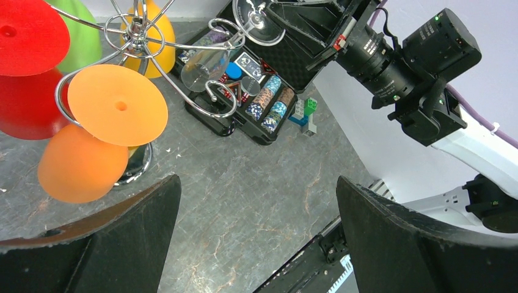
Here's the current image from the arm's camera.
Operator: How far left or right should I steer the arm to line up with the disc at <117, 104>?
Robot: 11.7 centimetres left
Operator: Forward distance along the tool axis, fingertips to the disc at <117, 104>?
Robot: 8.5 centimetres
